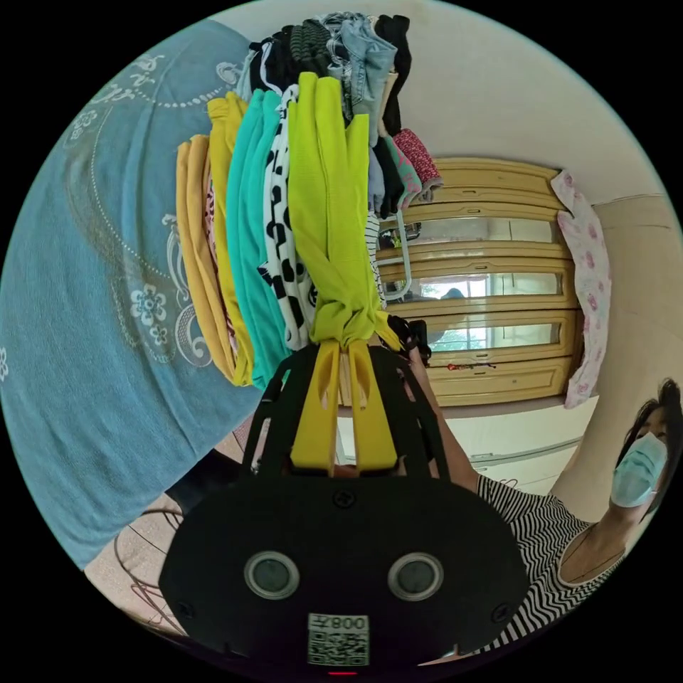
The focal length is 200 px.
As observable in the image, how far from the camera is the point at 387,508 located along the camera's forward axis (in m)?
0.044

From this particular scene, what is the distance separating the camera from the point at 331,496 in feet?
0.155

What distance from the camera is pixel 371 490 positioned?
0.049m

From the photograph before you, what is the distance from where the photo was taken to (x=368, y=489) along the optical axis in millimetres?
49

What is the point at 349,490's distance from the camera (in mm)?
49

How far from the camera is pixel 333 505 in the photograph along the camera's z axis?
0.045 metres

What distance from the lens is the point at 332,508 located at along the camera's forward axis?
0.044 m

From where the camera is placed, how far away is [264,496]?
0.149 ft
